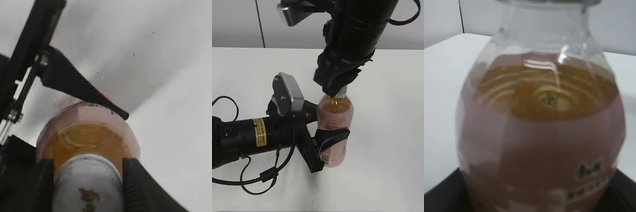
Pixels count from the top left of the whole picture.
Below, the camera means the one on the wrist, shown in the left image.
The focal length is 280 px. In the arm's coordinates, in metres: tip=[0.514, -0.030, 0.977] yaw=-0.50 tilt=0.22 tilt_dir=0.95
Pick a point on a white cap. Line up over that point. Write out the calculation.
White cap: at (88, 198)
Where the gripper would land: (89, 180)
Error right in the picture ≈ -0.001 m
Error up in the picture ≈ 0.000 m
Picture right, in the arm's axes = (cos(yaw), sin(yaw)) = (cos(-0.50), sin(-0.50)) = (0.878, -0.479)
Picture up, in the arm's axes = (-sin(yaw), cos(yaw)) = (0.479, 0.878)
Move = error right * picture right + error up * picture up = -0.001 * (0.878, -0.479) + 0.000 * (0.479, 0.878) = (-0.001, 0.000) m
New position = tip + move = (0.514, -0.030) + (-0.001, 0.000) = (0.513, -0.030) m
Length of the move = sqrt((-0.001)^2 + 0.000^2) = 0.001 m
Already lined up (within 0.02 m)? 0.001 < 0.02, so yes
